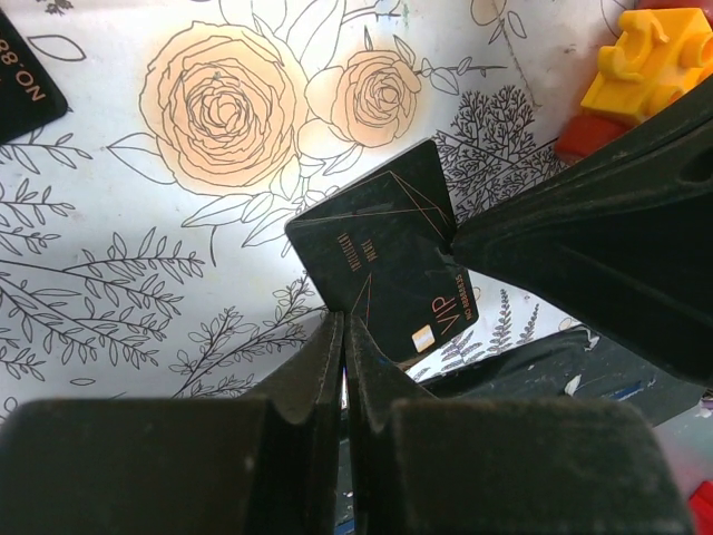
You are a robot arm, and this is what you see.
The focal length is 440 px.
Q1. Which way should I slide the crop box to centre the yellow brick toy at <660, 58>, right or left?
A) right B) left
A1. A)

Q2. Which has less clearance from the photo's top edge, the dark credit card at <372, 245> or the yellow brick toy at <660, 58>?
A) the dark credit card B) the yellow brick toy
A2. B)

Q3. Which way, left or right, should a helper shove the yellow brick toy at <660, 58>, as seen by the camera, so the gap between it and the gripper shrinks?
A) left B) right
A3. A)

